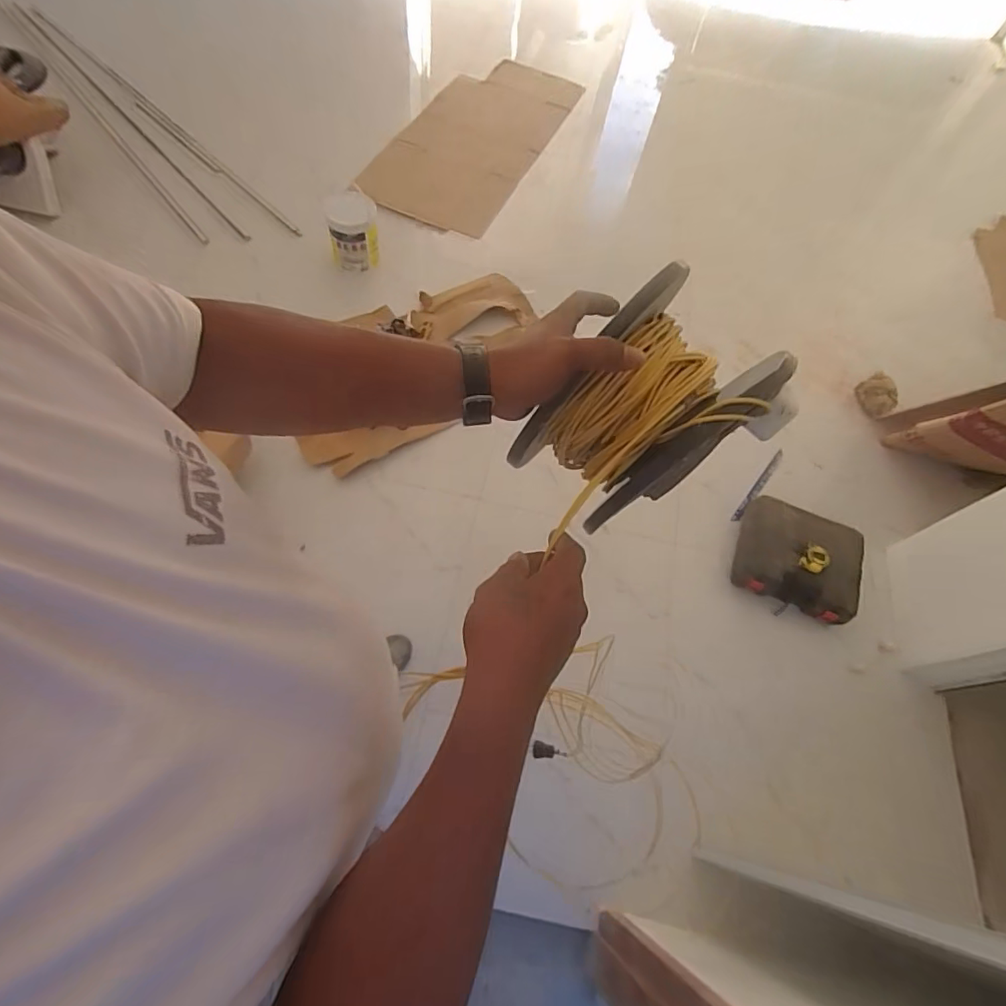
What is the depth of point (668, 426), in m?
0.409
